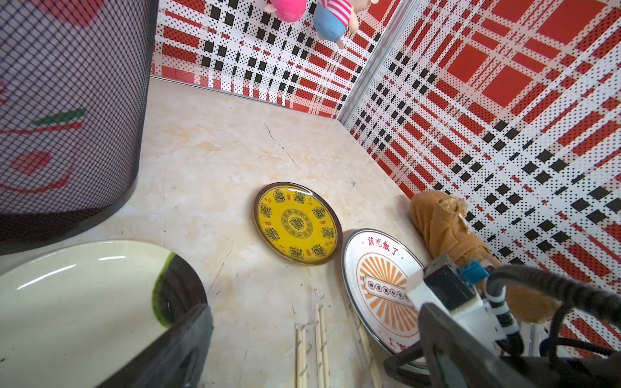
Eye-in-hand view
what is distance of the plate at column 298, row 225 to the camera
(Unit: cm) It's about 34.7 cm away.
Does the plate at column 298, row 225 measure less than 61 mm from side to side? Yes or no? No
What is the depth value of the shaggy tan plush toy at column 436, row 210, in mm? About 449 mm from the camera.
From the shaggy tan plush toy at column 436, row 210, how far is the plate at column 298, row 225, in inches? About 11.6 in.
